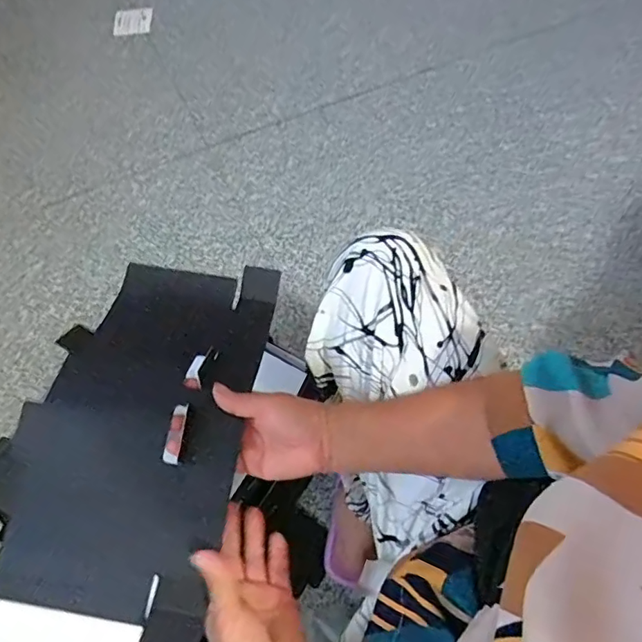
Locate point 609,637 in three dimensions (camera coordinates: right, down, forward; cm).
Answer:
(11.3, 12.4, 19.9)

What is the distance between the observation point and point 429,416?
15.69 inches

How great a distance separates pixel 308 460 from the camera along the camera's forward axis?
41.4 cm

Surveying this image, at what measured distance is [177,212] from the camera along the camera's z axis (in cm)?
100.5

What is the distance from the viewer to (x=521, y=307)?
90.4 cm

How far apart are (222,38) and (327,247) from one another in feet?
2.326

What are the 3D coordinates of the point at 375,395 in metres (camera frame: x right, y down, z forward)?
(0.049, 0.068, 0.461)

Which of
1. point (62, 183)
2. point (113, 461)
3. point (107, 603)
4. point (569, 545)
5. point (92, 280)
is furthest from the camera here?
point (62, 183)

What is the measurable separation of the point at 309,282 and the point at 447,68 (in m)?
0.689

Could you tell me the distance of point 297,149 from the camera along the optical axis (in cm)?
108.9

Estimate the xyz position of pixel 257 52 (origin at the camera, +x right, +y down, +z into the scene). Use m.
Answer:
(-0.155, -0.650, 1.247)

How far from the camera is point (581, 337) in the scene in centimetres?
88.1

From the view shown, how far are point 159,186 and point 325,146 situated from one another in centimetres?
35.9

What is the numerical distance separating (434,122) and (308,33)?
44.3 centimetres

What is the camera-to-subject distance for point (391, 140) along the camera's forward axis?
1.119m

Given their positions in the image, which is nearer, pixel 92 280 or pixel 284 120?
pixel 92 280

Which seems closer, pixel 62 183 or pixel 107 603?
pixel 107 603

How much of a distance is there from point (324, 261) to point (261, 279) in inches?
14.82

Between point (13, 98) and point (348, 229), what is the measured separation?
85.2 cm

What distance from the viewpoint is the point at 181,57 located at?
1.252 metres

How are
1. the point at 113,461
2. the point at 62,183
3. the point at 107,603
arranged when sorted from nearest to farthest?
the point at 107,603 < the point at 113,461 < the point at 62,183

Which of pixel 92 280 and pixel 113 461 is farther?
pixel 92 280

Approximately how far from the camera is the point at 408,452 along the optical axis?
39.8 centimetres
